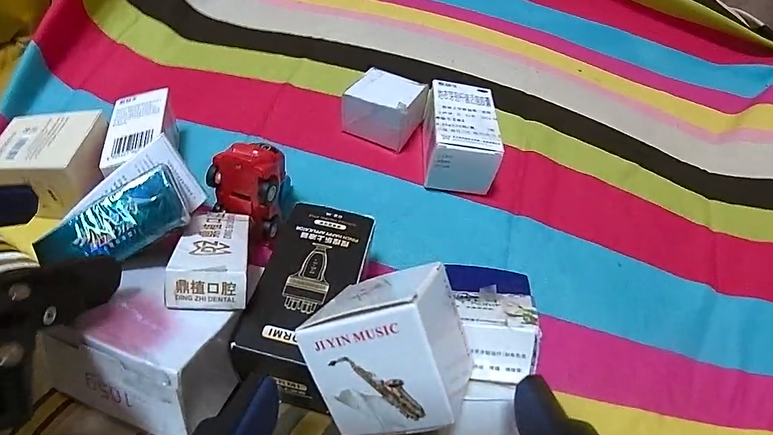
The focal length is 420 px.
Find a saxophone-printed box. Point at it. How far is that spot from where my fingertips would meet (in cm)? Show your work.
Where the fingertips would meet: at (400, 383), depth ≈ 12.9 cm
Saxophone-printed box: at (384, 352), depth ≈ 11.4 cm
Forward = object depth − fingertip depth = 11.4 − 12.9 = -1.5 cm
Right of the fingertips ≈ -0.4 cm
Down from the fingertips ≈ -1.3 cm
Straight-line distance = √(forward² + right² + down²) = √((-1.5)² + (-0.4)² + (-1.3)²) = 2.0 cm
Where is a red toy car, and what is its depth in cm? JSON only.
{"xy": [245, 173], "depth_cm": 19.0}
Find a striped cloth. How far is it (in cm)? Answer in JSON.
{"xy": [687, 201], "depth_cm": 29.7}
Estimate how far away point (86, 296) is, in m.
0.11
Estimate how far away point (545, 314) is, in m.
0.22
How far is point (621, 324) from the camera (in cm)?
22.4
